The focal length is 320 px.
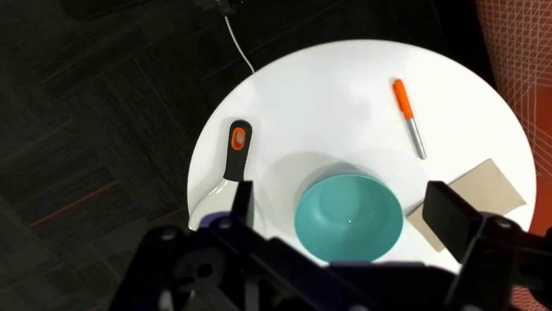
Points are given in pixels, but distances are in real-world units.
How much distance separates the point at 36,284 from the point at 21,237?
0.32 meters

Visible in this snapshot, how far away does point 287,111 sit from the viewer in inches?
20.60

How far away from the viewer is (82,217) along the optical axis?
1.55 m

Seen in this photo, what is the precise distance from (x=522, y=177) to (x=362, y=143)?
0.28 m

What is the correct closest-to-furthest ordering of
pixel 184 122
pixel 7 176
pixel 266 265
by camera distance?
pixel 266 265 → pixel 184 122 → pixel 7 176

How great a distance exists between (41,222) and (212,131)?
5.076 ft

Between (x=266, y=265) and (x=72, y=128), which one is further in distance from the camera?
(x=72, y=128)

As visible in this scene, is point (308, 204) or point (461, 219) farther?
point (308, 204)

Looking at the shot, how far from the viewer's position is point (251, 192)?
0.14 meters

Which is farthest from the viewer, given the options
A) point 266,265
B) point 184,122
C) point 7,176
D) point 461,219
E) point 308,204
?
point 7,176

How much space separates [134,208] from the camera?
1.49 metres

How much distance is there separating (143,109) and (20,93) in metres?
0.54

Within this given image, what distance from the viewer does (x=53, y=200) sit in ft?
5.01

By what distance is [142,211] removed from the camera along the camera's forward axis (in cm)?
149.5

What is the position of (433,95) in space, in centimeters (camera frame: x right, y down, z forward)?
(24.4, -9.7, 49.7)

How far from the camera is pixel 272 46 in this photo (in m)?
1.16

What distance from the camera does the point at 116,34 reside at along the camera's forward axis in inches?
47.54

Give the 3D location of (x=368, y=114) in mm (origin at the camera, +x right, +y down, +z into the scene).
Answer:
(148, -70, 516)

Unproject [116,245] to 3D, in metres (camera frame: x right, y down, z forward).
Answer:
(-0.811, 0.448, 1.593)

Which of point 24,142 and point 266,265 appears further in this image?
point 24,142

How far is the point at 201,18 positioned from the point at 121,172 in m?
0.77

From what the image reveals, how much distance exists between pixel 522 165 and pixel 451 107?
0.539 ft

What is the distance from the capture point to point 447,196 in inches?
5.44
